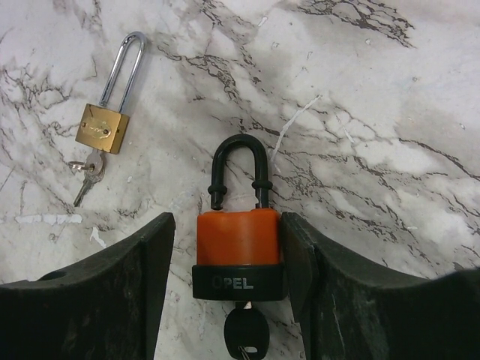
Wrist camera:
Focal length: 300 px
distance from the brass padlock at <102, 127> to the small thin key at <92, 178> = 3.6 cm
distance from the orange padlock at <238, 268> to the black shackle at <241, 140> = 6.7 cm
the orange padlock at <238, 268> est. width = 4.0 cm
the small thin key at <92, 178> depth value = 19.5 cm
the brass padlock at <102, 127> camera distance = 18.2 cm
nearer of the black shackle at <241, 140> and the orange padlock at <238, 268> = The orange padlock
